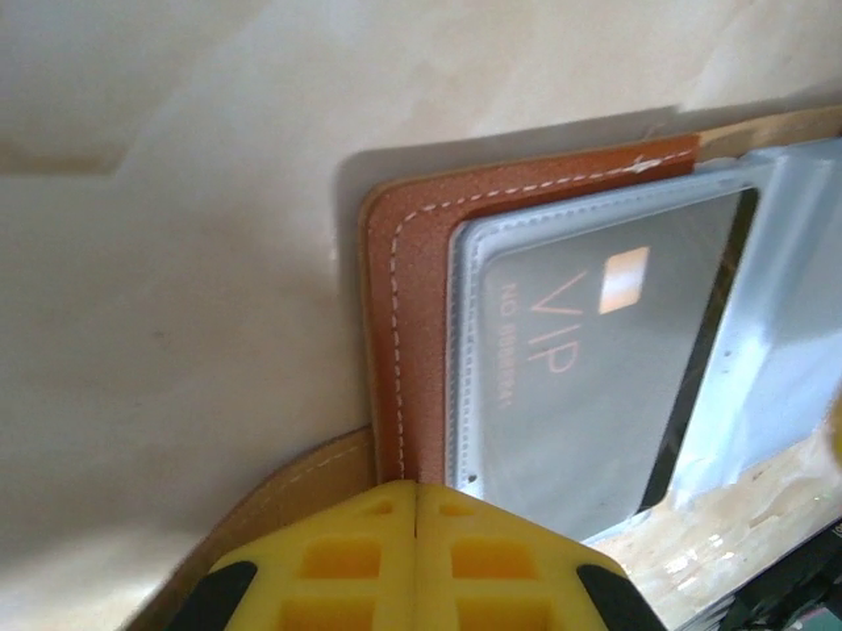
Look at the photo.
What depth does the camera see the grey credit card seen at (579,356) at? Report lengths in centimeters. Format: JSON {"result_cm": 9.3}
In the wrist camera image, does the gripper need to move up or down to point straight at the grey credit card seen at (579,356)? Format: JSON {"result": "up"}
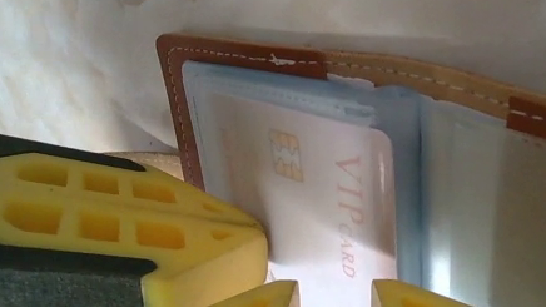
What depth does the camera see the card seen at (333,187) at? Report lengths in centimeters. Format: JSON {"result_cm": 10.3}
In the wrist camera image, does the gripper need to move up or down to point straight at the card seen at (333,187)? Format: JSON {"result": "up"}
